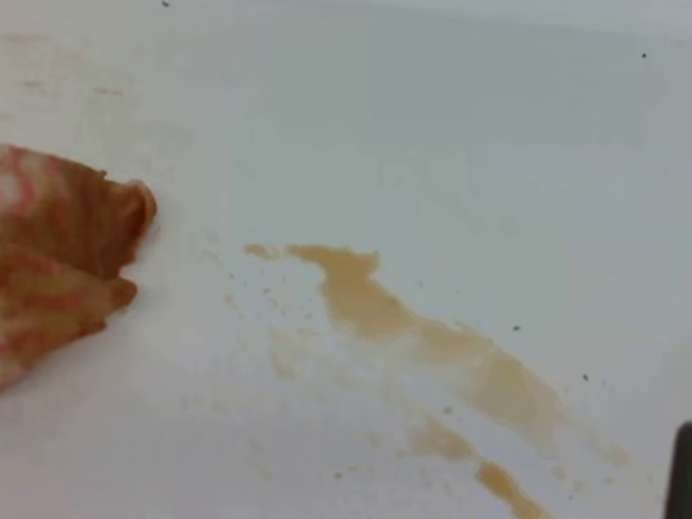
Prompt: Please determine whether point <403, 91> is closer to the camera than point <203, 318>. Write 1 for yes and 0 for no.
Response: 0

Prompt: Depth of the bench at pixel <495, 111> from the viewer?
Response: 52.5 centimeters

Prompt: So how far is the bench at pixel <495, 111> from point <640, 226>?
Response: 10.9 centimeters

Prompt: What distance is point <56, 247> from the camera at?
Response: 34.4 centimeters

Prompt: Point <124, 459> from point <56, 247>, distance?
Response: 8.4 centimeters

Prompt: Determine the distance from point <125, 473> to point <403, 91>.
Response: 29.1 centimeters

